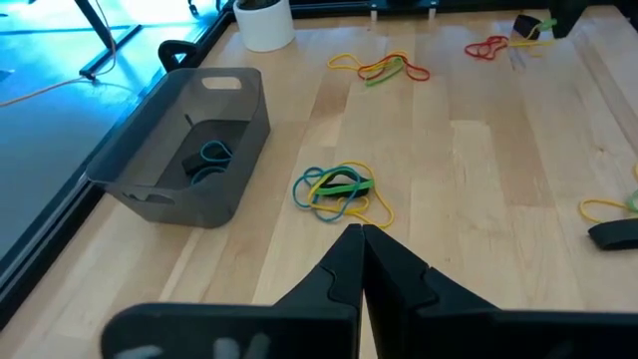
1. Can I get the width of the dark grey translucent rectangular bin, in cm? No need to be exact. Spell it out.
Seventeen centimetres
